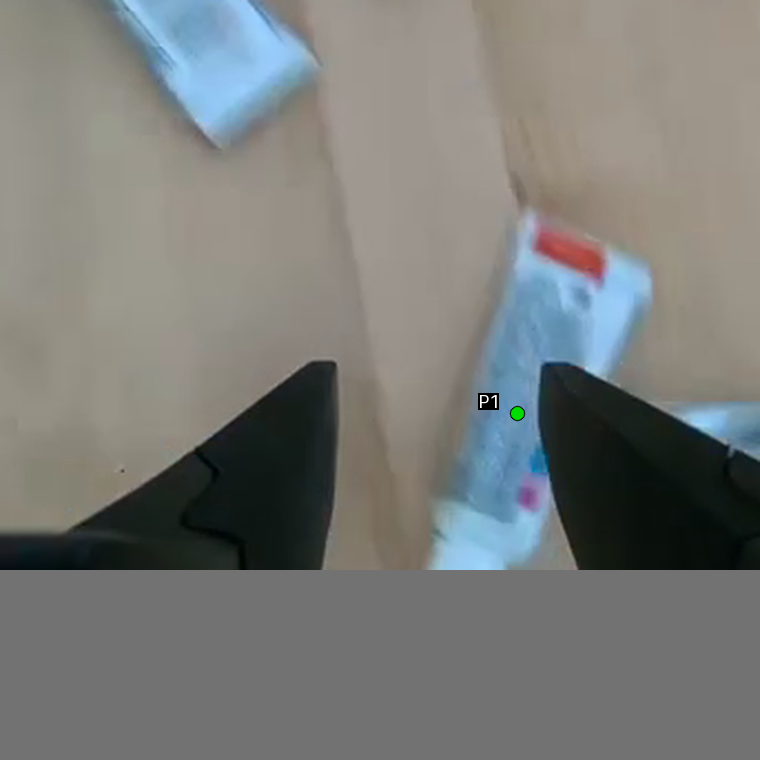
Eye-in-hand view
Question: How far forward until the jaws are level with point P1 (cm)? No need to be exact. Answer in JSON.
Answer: {"estimate_cm": 5}

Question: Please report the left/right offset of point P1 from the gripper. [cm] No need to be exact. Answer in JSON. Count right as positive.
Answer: {"right_cm": 2}

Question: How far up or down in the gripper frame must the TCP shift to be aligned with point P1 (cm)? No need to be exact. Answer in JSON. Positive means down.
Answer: {"down_cm": 3}

